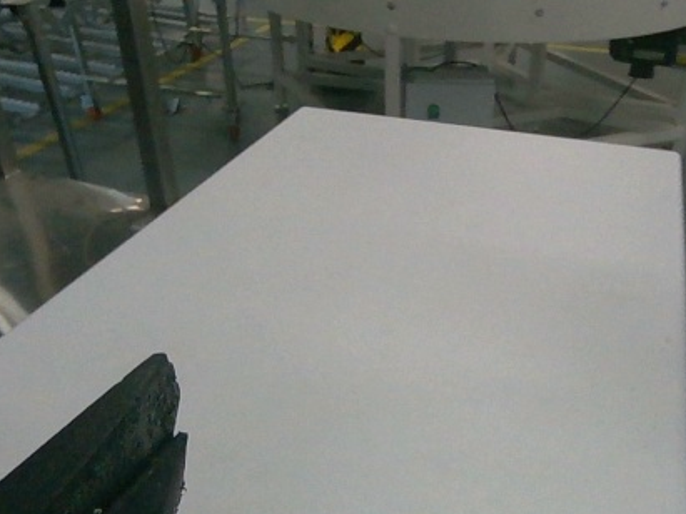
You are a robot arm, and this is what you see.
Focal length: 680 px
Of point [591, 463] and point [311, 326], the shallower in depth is point [591, 463].
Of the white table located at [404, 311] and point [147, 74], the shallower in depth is the white table located at [404, 311].
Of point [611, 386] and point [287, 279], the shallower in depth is point [611, 386].
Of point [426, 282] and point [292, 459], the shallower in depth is point [292, 459].
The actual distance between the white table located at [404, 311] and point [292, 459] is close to 6.6 in.
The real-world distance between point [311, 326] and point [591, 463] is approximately 9.0 in.
